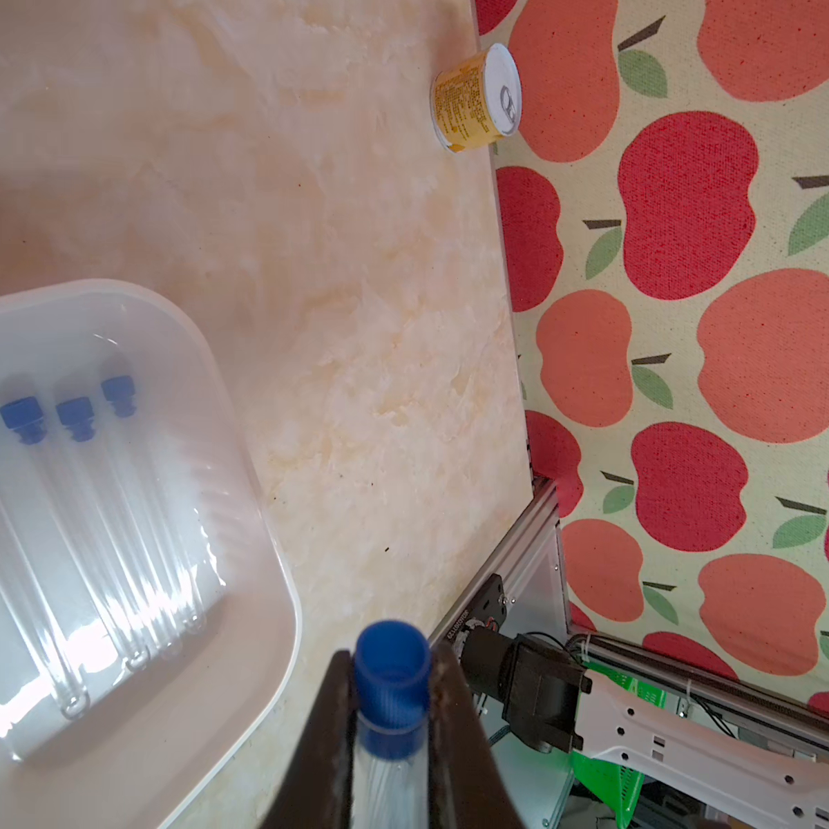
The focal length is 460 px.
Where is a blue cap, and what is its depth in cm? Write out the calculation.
Pixel: (391, 660)
Edges: (357, 689), (428, 689)
Size in the image = 428 - 357 = 71 px
Actual size ≈ 1.3 cm
Depth = focal length × actual size / size in the image = 460 × 1.3 / 71 = 8.4 cm
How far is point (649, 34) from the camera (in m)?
0.49
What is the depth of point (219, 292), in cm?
31.2
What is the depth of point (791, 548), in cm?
58.0
